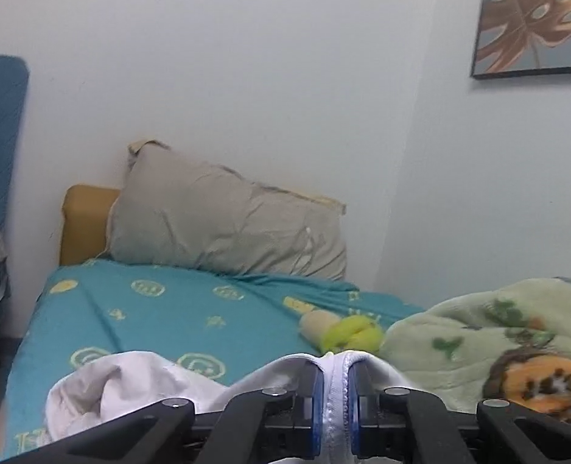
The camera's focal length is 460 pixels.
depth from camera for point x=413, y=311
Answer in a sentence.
Seen from the camera, point x=413, y=311 lies at a depth of 1.25 meters.
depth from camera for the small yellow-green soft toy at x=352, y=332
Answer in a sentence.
Seen from the camera, the small yellow-green soft toy at x=352, y=332 lies at a depth of 0.79 meters.
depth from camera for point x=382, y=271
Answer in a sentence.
Seen from the camera, point x=382, y=271 lies at a depth of 1.64 meters.
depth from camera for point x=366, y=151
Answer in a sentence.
Seen from the camera, point x=366, y=151 lies at a depth of 1.55 meters.
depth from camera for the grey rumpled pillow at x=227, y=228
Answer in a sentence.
Seen from the camera, the grey rumpled pillow at x=227, y=228 lies at a depth of 1.19 meters.
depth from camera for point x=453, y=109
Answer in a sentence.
Seen from the camera, point x=453, y=109 lies at a depth of 1.39 meters.
